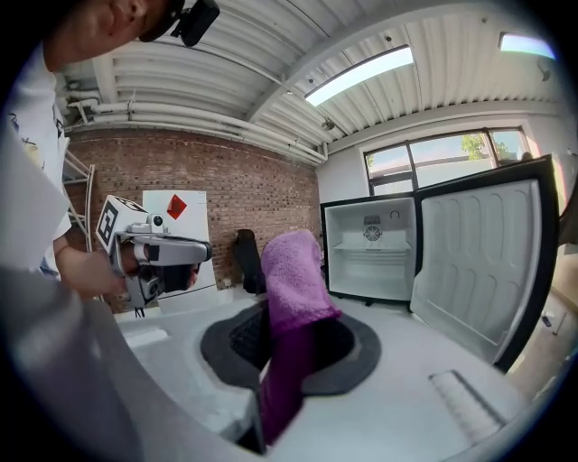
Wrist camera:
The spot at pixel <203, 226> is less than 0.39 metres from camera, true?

no

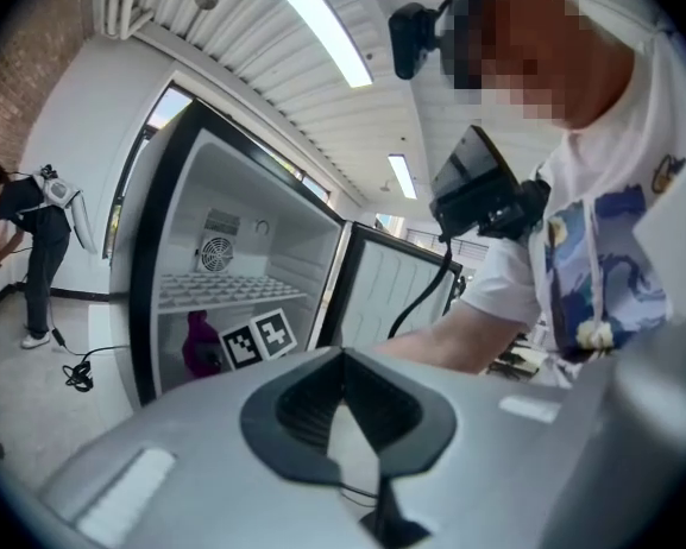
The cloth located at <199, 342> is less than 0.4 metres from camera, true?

yes

